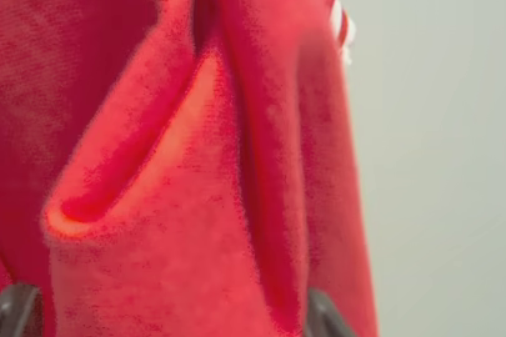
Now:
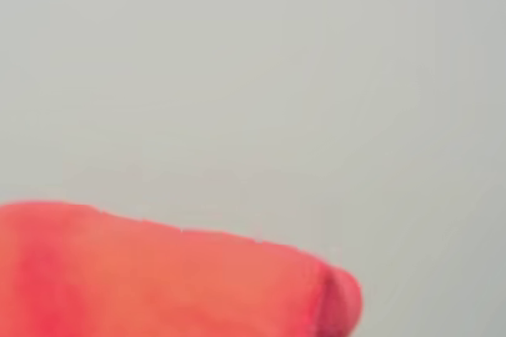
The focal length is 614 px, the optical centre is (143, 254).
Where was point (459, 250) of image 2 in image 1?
[502, 278]
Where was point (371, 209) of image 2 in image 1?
[418, 231]
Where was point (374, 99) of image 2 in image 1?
[430, 125]
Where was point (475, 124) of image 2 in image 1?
out of view
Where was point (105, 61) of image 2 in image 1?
hidden
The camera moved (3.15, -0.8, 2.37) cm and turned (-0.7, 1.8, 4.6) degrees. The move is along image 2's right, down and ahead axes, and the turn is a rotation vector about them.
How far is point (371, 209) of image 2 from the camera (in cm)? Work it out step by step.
Same point in image 1: (418, 231)
Lens distortion: small
Without the rotation = (418, 231) rotated by (0.7, -1.8, -4.6) degrees = (392, 203)
Parallax in x = 392 - 371 = 21 px
Pixels from centre = 392 - 143 = 249 px
Depth = (focal length * move right - pixels from centre * move ahead) / parallax = (614 * 3.15 - 249 * 2.37) / 21 = (1934.1 - 590.13) / 21 = 1343.97 / 21 = 64.0 cm
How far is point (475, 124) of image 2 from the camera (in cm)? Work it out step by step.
Same point in image 1: out of view, so can't triangulate
Estimated depth: about 56.1 cm
